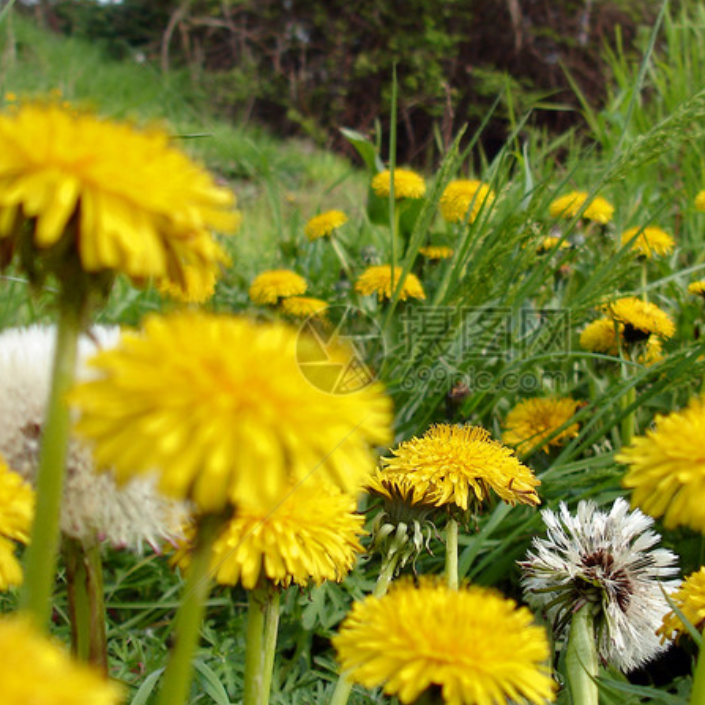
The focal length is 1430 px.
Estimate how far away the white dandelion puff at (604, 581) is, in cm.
36.4
